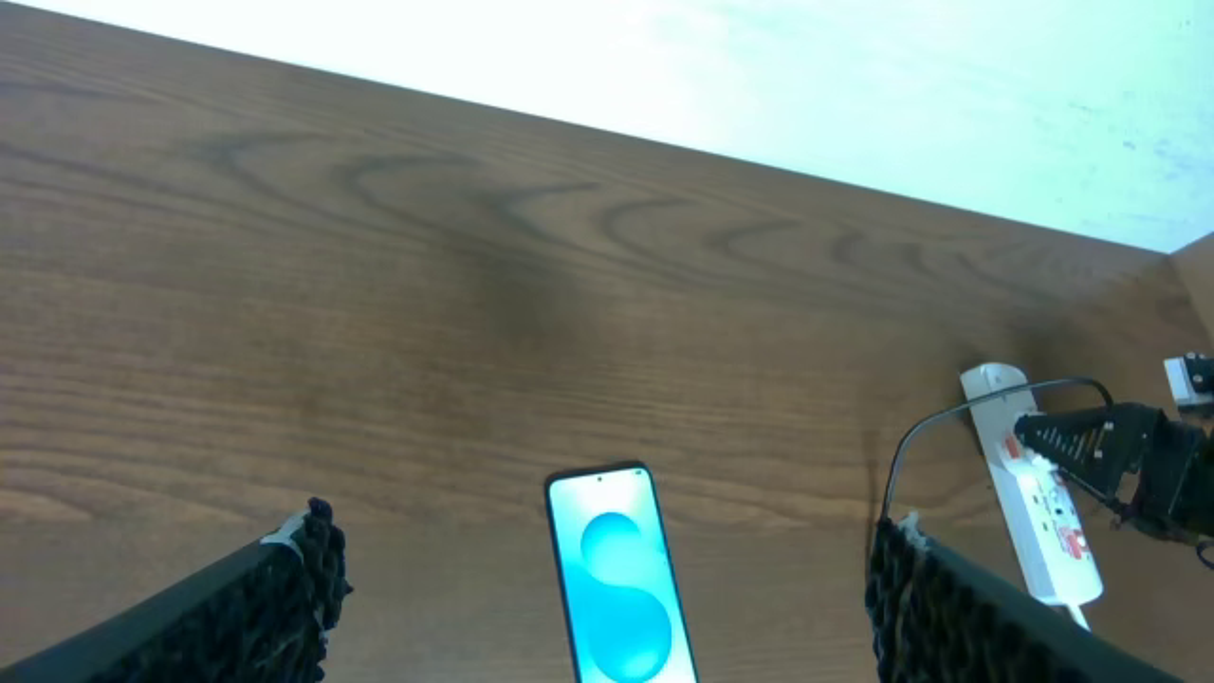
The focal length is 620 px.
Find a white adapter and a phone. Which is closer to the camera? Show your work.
White adapter: at (1065, 585), depth ~ 48.9 cm
Phone: at (630, 644), depth ~ 37.9 cm
Depths: 37.9 < 48.9
Closer to the camera: phone
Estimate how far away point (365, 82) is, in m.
0.50
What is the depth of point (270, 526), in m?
0.35
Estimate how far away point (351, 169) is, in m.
0.46
